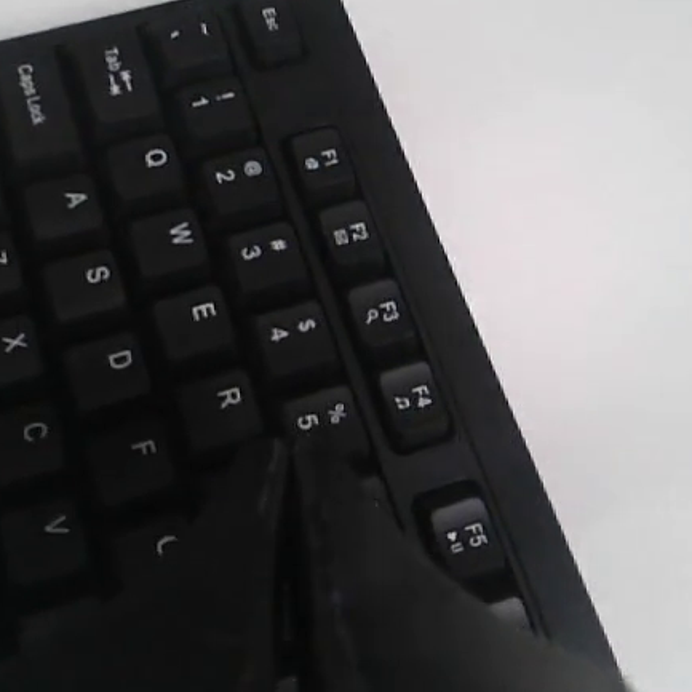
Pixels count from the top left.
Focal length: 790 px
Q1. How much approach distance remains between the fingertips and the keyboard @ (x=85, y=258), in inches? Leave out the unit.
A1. 2.3

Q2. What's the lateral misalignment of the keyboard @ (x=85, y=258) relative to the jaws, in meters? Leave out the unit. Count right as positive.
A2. -0.041

